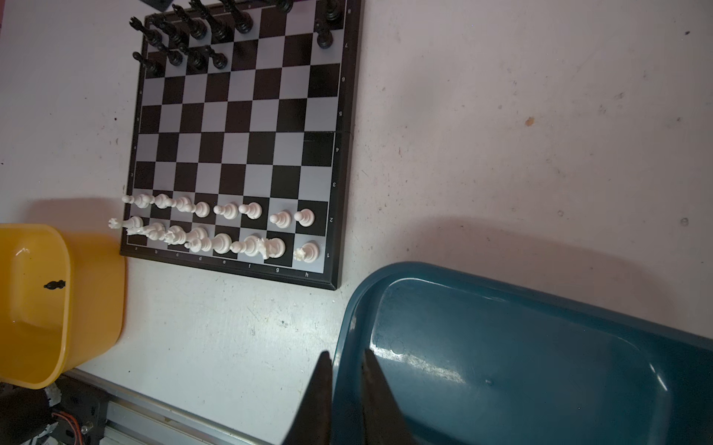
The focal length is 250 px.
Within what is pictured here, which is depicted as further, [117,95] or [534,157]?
[117,95]

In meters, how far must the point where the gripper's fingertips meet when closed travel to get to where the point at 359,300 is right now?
0.090

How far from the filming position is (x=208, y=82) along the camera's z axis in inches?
11.22

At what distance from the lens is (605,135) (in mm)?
201

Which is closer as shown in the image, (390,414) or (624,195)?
(390,414)

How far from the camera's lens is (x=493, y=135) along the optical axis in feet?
0.728

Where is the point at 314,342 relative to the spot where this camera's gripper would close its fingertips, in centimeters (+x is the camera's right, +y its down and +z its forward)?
(-2.8, 6.6, 16.1)

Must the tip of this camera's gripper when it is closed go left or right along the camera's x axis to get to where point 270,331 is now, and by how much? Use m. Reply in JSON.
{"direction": "left", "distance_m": 0.077}

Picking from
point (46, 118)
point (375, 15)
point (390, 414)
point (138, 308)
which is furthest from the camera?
point (46, 118)

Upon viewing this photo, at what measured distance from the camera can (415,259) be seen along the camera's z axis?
0.767ft

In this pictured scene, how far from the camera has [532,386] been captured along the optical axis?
0.202 metres

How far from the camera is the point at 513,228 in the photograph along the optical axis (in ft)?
0.704

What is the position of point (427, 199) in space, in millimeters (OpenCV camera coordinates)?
(79, -19, 234)

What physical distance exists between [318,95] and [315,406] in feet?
0.808

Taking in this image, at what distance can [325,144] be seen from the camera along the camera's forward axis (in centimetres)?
24.5

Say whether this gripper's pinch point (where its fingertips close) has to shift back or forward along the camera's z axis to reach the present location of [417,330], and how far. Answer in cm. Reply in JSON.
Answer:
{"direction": "forward", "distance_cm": 13.2}

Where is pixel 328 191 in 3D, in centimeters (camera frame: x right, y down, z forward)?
(-1.5, -2.7, 24.2)

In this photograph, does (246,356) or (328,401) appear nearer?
(328,401)

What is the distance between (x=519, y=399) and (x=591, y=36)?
28.7 centimetres

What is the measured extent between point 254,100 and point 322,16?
10.5 centimetres

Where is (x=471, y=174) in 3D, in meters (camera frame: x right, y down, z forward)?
(0.116, -0.039, 0.225)

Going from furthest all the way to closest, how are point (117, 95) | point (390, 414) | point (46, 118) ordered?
point (46, 118) → point (117, 95) → point (390, 414)

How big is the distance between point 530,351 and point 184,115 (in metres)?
0.410

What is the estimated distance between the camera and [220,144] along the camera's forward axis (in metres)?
0.277

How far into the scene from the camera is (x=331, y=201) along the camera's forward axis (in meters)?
0.241

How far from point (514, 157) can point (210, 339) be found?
0.358 m
